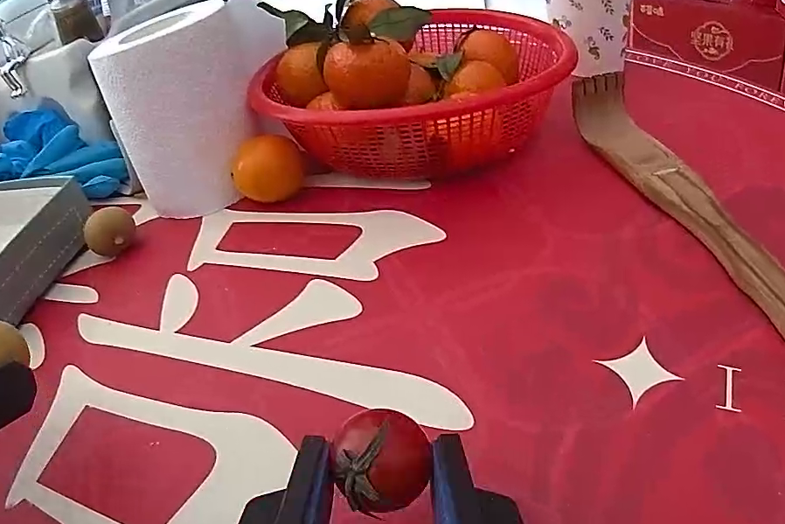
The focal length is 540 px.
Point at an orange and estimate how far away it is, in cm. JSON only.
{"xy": [268, 165], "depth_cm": 24.4}
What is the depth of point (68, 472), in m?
0.17
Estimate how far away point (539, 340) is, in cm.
17.6
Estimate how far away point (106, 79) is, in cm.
21.6
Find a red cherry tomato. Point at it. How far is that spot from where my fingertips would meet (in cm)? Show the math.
Where the fingertips would meet: at (387, 461), depth: about 12.9 cm
Red cherry tomato: at (379, 450), depth: about 10.5 cm
Ahead = object depth - fingertip depth = 10.5 - 12.9 = -2.4 cm
Right of the fingertips: about -0.2 cm
Down from the fingertips: about -0.9 cm
Total distance = sqrt(ahead^2 + right^2 + down^2) = sqrt((-2.4)^2 + (-0.2)^2 + (-0.9)^2) = 2.6 cm
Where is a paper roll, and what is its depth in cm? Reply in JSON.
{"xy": [170, 79], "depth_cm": 22.0}
